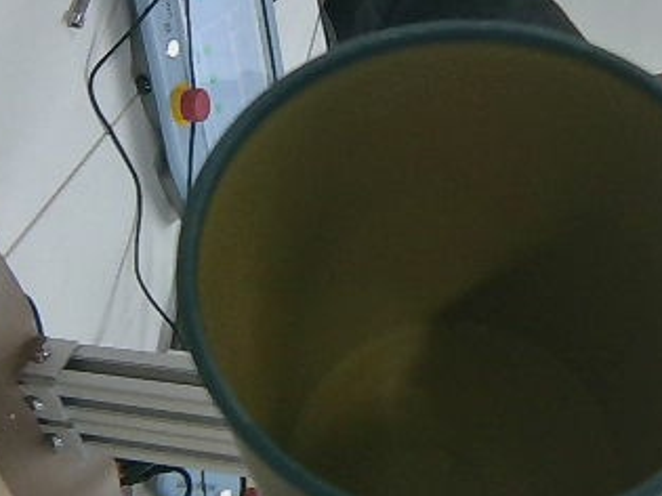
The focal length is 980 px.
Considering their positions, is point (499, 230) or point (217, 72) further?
point (217, 72)

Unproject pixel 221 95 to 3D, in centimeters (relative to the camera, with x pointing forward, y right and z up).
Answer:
(90.6, -10.1, 14.1)

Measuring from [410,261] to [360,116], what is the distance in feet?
0.129

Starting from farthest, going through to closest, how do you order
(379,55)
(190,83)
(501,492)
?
(190,83) → (501,492) → (379,55)

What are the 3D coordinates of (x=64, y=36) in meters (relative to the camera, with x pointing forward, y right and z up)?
(0.731, -0.197, 0.157)

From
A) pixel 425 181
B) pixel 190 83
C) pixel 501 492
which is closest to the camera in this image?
pixel 425 181

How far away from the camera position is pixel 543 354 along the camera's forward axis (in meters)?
0.187

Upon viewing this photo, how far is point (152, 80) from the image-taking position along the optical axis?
2.636 ft

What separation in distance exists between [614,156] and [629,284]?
0.97 inches

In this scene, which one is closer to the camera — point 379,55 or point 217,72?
point 379,55

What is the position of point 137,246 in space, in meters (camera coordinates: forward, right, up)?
(0.854, -0.164, 0.002)

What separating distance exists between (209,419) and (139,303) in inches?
14.62

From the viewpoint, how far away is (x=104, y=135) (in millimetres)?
793

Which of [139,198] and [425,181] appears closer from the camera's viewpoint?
[425,181]

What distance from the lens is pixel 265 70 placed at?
0.987 meters

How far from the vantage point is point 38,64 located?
0.709 metres

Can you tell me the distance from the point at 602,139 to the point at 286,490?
6.8 cm

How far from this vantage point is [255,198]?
5.48 inches

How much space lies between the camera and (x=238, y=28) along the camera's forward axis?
926 millimetres

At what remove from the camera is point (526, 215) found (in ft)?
0.528

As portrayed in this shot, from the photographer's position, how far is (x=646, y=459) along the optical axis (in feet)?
0.523

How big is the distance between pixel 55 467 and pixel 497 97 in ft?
1.643
